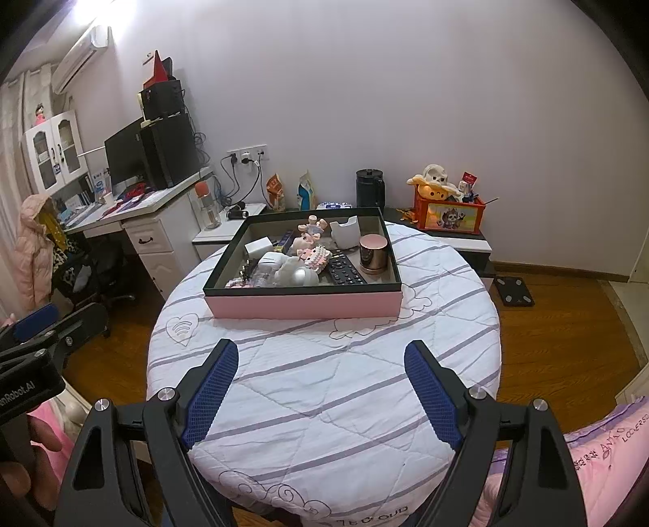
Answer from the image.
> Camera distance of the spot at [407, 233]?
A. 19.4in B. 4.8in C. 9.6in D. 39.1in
A
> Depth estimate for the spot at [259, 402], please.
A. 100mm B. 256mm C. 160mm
B
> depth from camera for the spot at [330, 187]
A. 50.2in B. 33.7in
A
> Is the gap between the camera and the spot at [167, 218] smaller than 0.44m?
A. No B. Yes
A
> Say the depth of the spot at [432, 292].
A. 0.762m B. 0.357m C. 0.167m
B
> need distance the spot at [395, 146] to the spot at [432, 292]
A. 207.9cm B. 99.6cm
B
